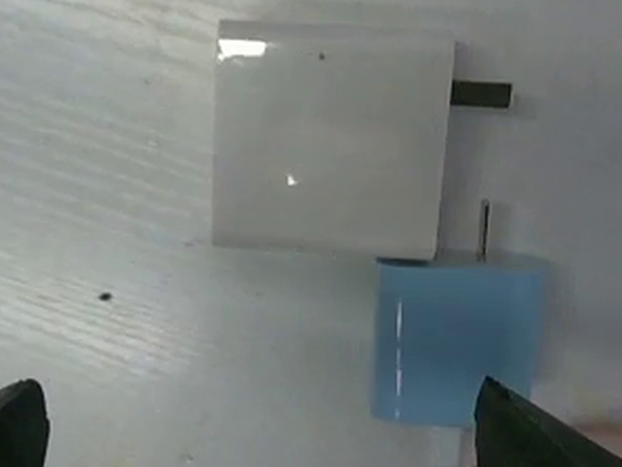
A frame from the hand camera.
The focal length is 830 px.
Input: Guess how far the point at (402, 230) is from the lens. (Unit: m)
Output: 0.203
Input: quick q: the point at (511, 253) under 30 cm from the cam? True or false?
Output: True.
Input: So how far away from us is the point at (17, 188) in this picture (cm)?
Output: 23.1
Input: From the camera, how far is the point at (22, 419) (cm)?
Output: 13.2
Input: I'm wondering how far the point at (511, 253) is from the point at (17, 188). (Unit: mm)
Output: 139
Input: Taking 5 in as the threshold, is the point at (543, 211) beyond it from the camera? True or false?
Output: True.
